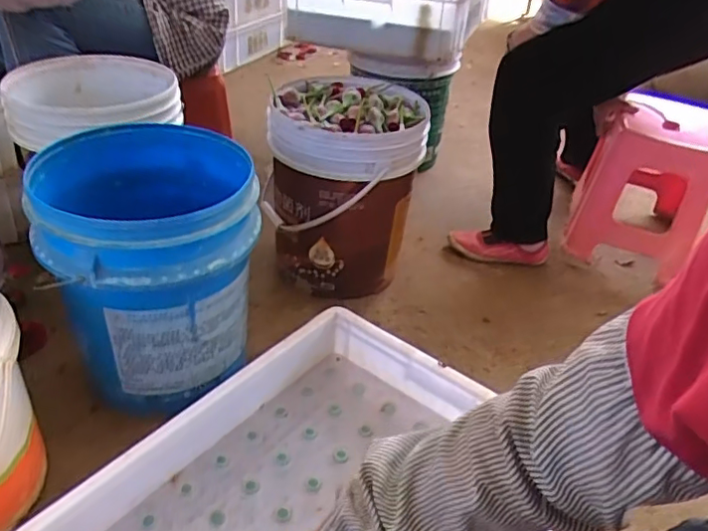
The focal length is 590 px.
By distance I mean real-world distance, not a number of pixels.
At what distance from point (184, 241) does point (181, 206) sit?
0.971ft

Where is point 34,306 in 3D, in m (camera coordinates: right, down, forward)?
(-0.564, 0.073, 1.045)

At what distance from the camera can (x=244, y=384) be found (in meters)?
0.83

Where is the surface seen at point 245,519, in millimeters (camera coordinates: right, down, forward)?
(-134, 312, 727)

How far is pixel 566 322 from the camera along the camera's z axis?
1.22m

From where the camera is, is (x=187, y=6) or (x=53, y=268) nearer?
(x=53, y=268)

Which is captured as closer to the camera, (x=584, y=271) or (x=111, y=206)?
(x=111, y=206)

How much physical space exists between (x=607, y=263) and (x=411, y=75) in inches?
26.59

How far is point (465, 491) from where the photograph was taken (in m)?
0.44

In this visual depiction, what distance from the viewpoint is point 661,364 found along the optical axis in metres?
0.28

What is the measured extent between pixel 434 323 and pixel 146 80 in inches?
29.24

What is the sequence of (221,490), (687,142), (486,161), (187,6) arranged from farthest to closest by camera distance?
1. (486,161)
2. (187,6)
3. (687,142)
4. (221,490)

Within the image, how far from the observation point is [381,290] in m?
1.24

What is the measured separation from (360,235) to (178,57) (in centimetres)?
61.7

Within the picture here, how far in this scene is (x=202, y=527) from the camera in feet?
2.34

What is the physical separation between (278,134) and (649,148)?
29.47 inches

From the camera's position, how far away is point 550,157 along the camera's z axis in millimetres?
1398

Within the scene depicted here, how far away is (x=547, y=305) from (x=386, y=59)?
71.9 centimetres

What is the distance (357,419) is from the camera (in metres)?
0.87

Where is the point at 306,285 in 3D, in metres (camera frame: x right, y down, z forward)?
(-0.096, 0.041, 1.203)

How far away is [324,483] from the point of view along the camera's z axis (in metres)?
0.78

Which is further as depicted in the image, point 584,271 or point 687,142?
point 584,271

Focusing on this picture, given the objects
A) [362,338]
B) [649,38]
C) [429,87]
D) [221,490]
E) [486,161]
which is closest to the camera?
[221,490]
